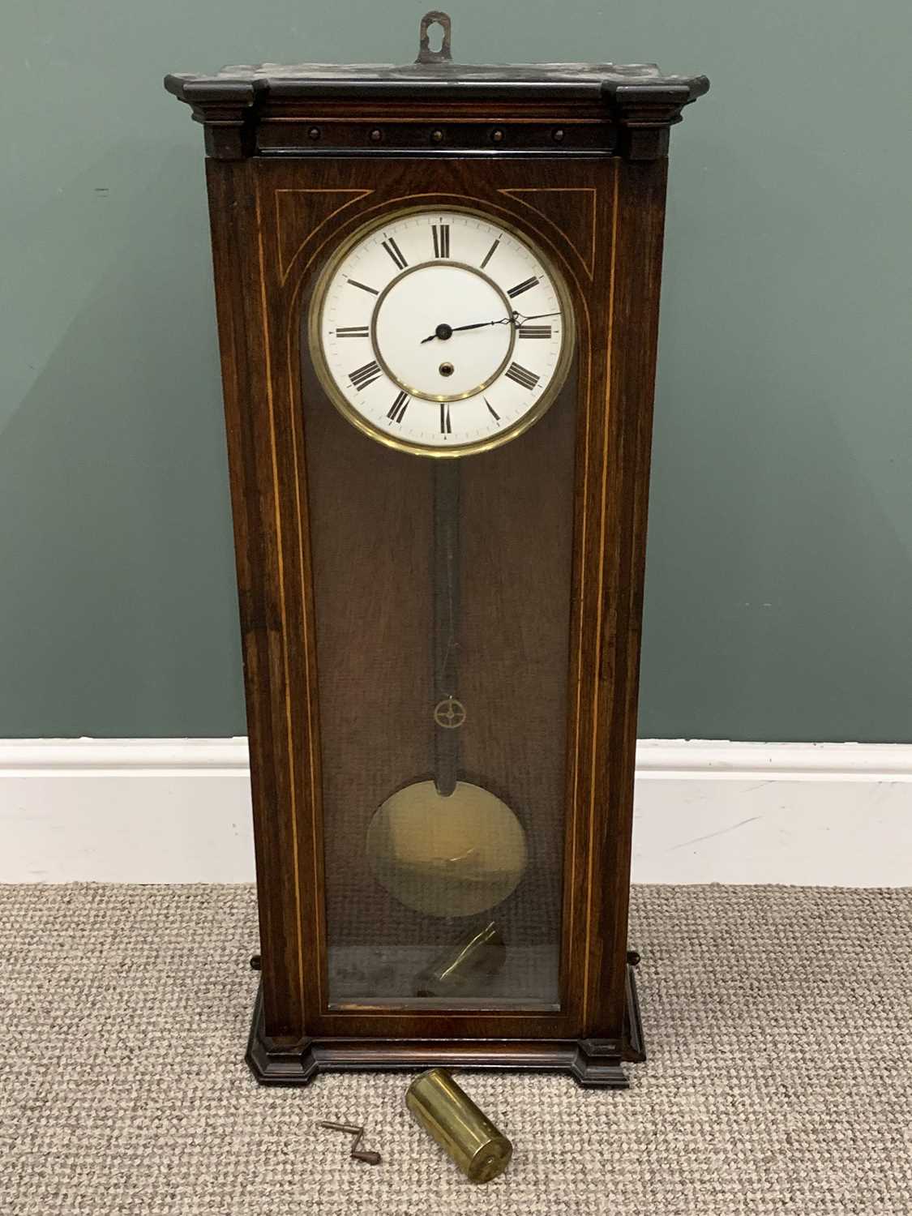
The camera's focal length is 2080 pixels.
Input: What's the distance from my viewpoint to the white enamel dial at [442, 332]? (in metres) No need to be exact. Answer in JSON.
Output: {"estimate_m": 1.5}
Input: Work out how far the pendulum rod at [447, 627] is from the brass weight cylinder at [459, 1125]. (in metres) No need to be exact. Answer in JSON.
Output: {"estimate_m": 0.4}
Input: Find the real distance, not the image one, between the surface at [190, 965] and the white enamel dial at [442, 332]. (in metres) No need to be exact. Answer in JSON.
Output: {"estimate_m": 0.7}
Input: Measure how far the rosewood clock case at [384, 554] and the brass bezel ring at [408, 444] are from each other. (in metres) No need to be exact. Answer in JSON.
Output: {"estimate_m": 0.1}
Input: Which is nearer to the camera, would you say: the brass weight cylinder or the carved top molding at [442, 82]? Answer in JSON.
Output: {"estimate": "carved top molding"}
